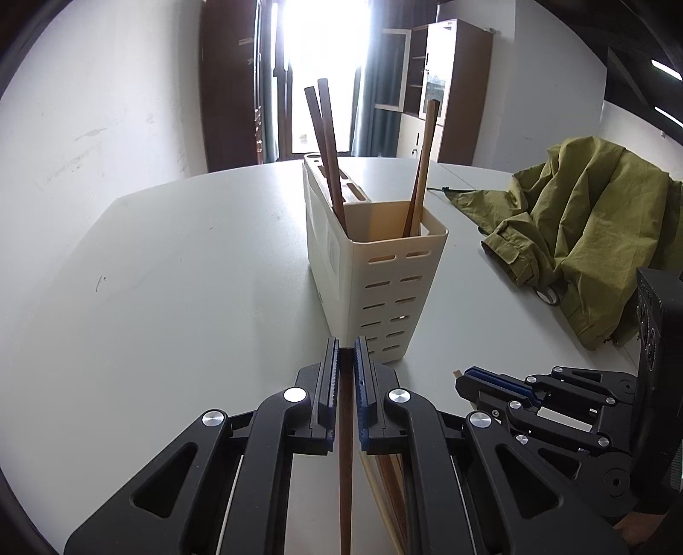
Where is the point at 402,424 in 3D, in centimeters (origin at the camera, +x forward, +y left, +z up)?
(7.1, -1.7, -4.4)

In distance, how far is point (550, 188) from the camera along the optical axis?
414 millimetres

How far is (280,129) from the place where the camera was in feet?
9.030

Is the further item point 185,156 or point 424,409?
point 185,156

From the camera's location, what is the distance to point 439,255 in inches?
7.30

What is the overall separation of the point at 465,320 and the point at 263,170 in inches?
26.46

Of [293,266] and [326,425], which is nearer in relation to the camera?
[326,425]

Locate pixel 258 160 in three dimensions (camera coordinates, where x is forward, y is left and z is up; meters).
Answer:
(2.084, 0.792, 1.088)

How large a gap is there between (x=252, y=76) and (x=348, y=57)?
1554mm

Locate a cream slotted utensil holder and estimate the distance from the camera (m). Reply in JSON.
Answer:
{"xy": [386, 273], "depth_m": 0.182}

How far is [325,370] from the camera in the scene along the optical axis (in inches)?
3.73

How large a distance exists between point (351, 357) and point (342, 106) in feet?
11.287

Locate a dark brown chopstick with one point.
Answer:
(345, 461)

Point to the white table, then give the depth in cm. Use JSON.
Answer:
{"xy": [171, 265], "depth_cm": 38.1}

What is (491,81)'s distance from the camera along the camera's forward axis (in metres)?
1.550

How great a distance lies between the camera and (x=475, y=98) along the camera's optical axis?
5.600 ft

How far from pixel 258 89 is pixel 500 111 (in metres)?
2.141

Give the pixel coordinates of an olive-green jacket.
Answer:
(598, 231)

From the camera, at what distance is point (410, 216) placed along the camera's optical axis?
0.692ft

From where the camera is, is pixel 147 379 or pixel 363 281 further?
pixel 147 379

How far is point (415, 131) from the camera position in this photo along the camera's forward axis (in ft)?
7.626
